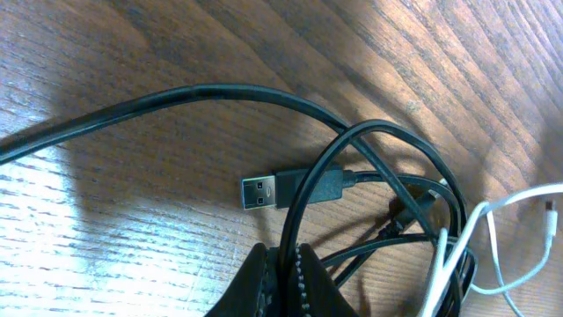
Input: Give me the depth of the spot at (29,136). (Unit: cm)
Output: 7.7 cm
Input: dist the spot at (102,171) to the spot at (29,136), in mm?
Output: 19 mm
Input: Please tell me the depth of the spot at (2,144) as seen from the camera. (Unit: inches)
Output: 3.0 in
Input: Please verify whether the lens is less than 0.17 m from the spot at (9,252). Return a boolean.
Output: true
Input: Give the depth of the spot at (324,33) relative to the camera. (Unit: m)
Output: 0.104 m
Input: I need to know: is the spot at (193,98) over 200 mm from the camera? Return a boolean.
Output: false
